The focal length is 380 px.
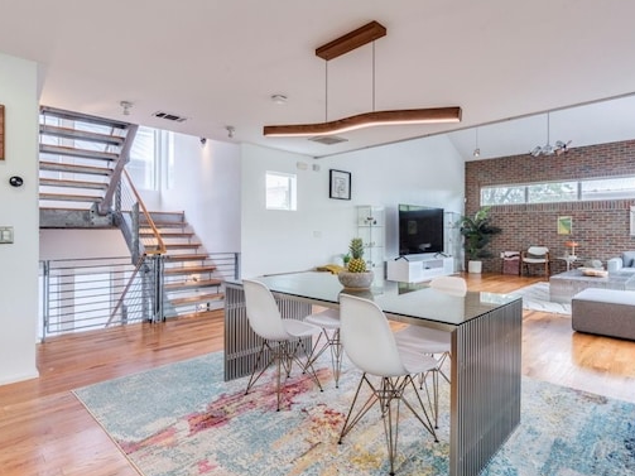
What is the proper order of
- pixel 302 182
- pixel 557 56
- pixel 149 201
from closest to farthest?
pixel 557 56, pixel 302 182, pixel 149 201

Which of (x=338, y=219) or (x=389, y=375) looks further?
(x=338, y=219)

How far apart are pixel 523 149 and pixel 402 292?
26.5 feet

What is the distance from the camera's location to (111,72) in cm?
318

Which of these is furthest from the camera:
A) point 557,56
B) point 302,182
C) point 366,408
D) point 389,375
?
point 302,182

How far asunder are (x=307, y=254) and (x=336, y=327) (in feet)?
12.3

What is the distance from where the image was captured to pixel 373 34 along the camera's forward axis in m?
2.38

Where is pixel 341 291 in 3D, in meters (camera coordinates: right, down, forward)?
(0.16, 0.34, 2.45)

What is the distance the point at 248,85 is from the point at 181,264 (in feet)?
11.8

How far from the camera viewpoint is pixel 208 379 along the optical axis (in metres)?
2.96

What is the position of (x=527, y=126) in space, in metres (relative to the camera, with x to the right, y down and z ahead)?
(4.60, -2.43, 7.92)

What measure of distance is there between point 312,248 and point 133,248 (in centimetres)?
264

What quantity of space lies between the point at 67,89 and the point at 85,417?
277cm

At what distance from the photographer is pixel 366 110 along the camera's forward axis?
3.93 meters

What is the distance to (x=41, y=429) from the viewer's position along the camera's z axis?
7.57 feet

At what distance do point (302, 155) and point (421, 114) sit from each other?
12.9 ft

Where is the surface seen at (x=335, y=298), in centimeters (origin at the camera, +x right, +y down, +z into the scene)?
(11, 35, 220)

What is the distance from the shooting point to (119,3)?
2.23m

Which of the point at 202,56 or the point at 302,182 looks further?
the point at 302,182

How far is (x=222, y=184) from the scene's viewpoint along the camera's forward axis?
19.6ft

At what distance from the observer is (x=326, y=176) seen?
6.57m

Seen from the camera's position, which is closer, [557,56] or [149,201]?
[557,56]

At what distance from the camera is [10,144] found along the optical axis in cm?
299
